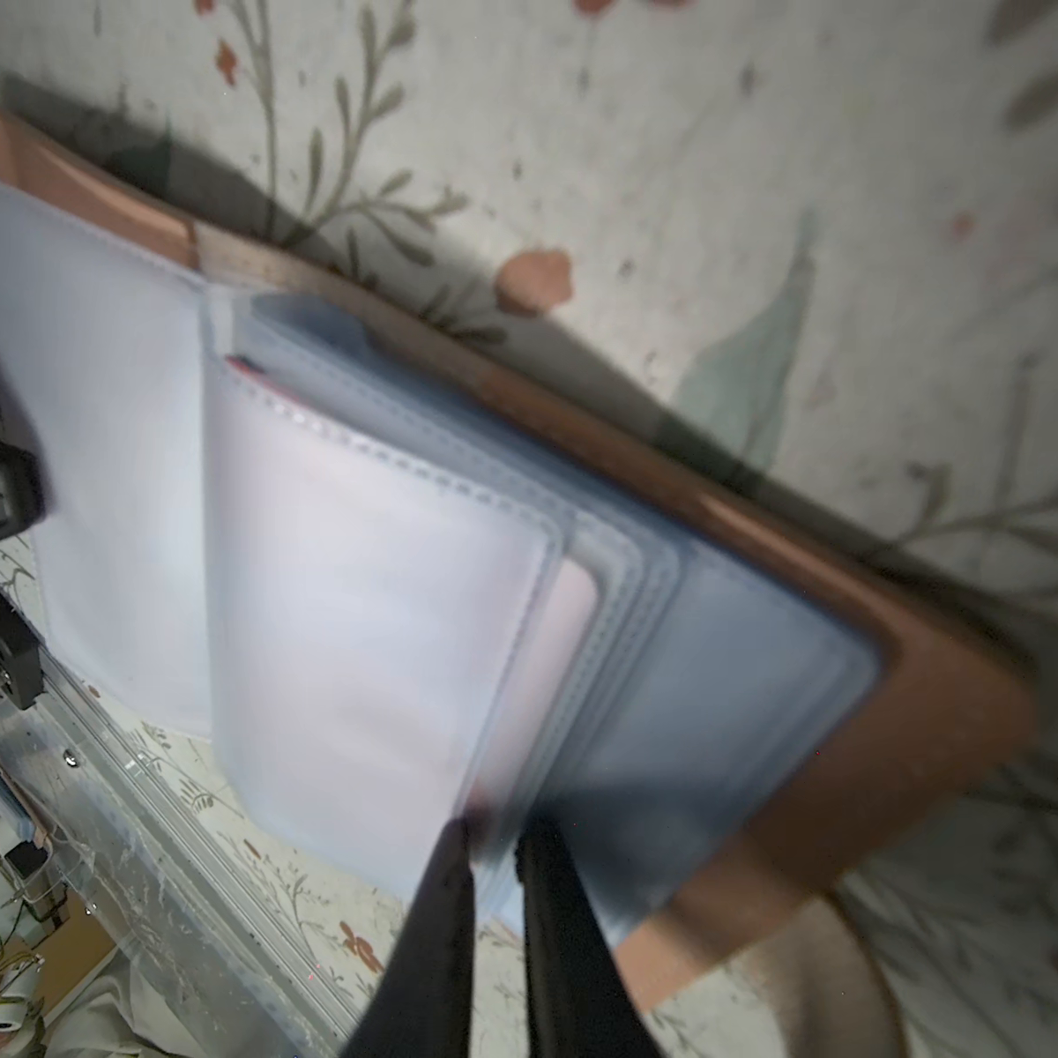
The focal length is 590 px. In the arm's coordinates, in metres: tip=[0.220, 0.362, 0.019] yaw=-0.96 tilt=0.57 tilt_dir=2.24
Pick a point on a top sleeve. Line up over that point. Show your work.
Top sleeve: pixel (371, 622)
Spot straight below the gripper: (495, 855)
Error right in the picture ≈ -0.017 m
Error up in the picture ≈ 0.039 m
Picture right, in the arm's axes = (cos(yaw), sin(yaw)) = (cos(-0.96), sin(-0.96)) = (0.574, -0.819)
Picture up, in the arm's axes = (-sin(yaw), cos(yaw)) = (0.819, 0.574)
Move = error right × picture right + error up × picture up = -0.017 × (0.574, -0.819) + 0.039 × (0.819, 0.574) = (0.022, 0.036) m
Target = tip + move = (0.220, 0.362) + (0.022, 0.036) = (0.242, 0.398) m
Distance to move = √(0.022² + 0.036²) = 0.042 m
Lined up before moving (within 0.02 m)? 0.042 ≥ 0.02, so no
